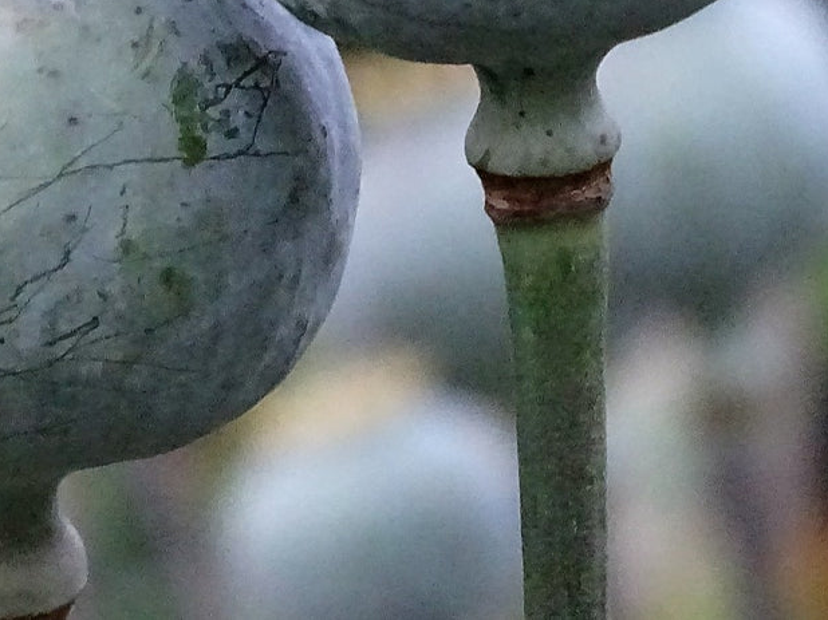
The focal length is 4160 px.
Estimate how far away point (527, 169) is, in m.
0.29
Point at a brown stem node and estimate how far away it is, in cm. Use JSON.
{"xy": [547, 197], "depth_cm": 29.1}
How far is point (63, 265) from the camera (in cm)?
29.8
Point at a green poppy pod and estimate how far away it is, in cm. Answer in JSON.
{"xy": [8, 151], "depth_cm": 29.6}
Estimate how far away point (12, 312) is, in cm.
29.9
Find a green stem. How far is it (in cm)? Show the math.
Position in the image: (559, 407)
Edges: (555, 217), (566, 616)
Size in the image = sqrt((566 - 555)^2 + (616 - 217)^2) = 399 px
True size ≈ 2.8 cm
Depth = focal length * true size / size in the image = 4160 * 2.8 / 399 = 29.2 cm
